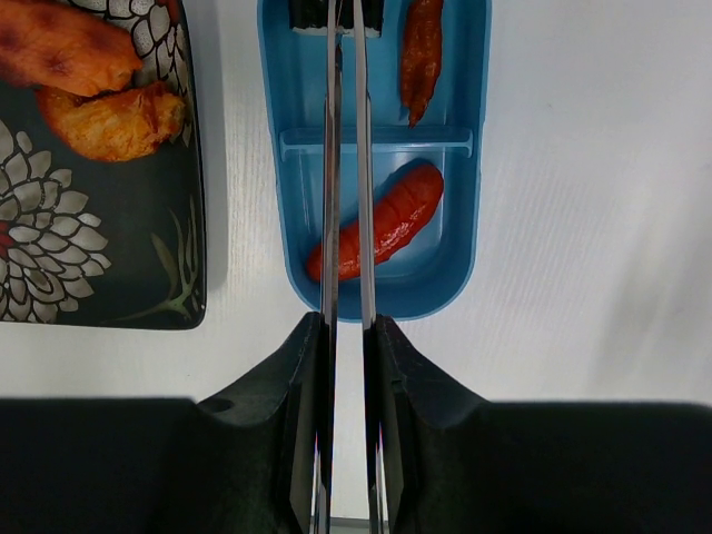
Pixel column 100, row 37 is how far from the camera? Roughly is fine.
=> 8 in
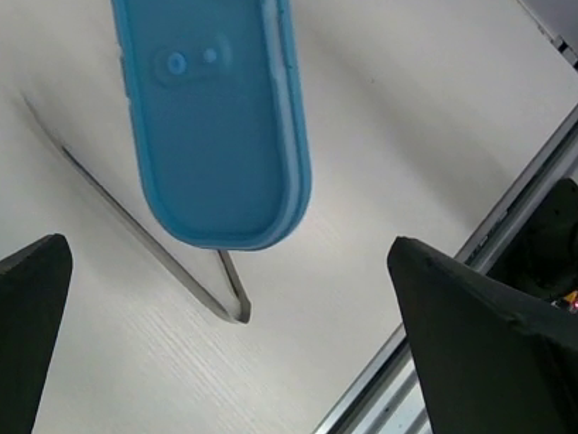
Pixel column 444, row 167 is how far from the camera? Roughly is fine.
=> 24 in
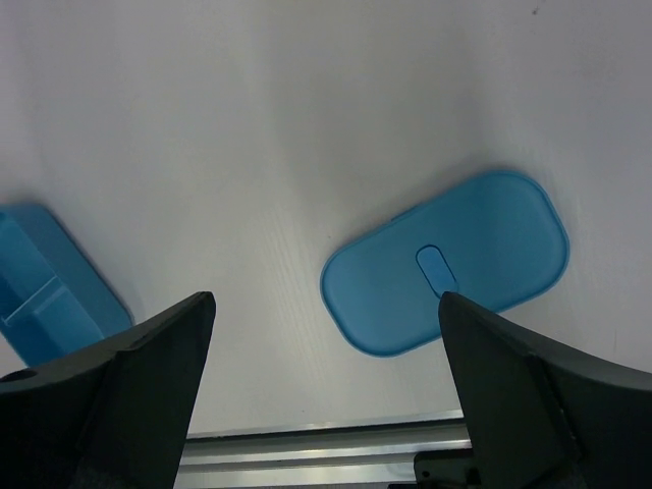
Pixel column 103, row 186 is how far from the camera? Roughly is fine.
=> 15 in
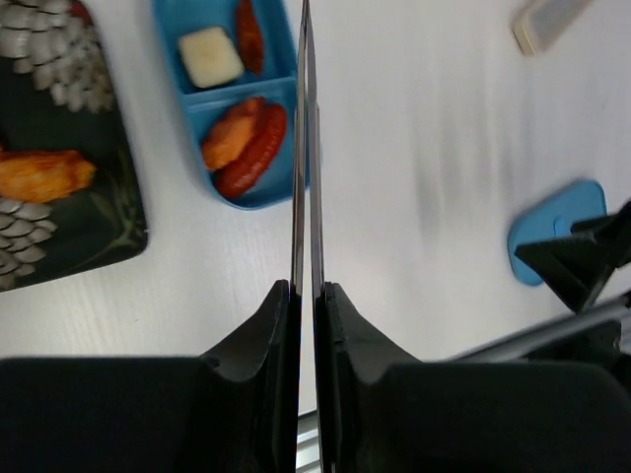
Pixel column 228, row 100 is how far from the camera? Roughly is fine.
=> 13 in
